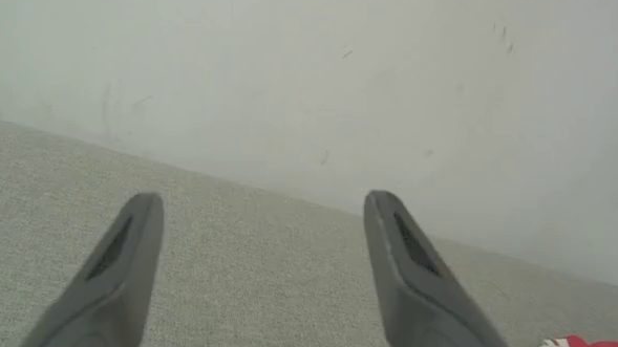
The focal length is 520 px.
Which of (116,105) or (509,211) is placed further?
(509,211)

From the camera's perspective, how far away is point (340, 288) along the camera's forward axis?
1.219ft

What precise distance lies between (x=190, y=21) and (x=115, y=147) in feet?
0.57

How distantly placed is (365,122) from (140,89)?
261mm

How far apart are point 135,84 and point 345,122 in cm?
24.3

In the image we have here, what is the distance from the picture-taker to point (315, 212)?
47.1 centimetres

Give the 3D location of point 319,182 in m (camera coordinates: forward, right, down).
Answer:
(0.656, 0.011, 0.013)

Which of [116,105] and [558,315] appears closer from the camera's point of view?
[558,315]

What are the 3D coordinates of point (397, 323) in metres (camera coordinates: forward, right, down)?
(0.084, 0.013, 0.023)

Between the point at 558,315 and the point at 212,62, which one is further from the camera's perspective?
the point at 212,62

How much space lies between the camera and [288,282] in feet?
1.15

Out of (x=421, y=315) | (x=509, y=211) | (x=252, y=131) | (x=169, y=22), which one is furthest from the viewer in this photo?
(x=509, y=211)

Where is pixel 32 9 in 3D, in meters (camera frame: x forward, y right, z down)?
(0.497, -0.279, -0.164)

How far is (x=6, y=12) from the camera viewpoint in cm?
49.4

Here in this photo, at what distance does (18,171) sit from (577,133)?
0.63m

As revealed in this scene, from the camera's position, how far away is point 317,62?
22.54 inches

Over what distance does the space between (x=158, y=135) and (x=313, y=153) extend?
0.18 m

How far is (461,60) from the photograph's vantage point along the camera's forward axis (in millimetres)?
598

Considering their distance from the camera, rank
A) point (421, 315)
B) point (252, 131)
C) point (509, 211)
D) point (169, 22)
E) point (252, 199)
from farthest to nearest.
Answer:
1. point (509, 211)
2. point (252, 131)
3. point (169, 22)
4. point (252, 199)
5. point (421, 315)

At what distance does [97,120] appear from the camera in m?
0.57

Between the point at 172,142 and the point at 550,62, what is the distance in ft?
1.48

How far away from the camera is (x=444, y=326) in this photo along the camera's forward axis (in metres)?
0.07

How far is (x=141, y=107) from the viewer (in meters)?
0.57
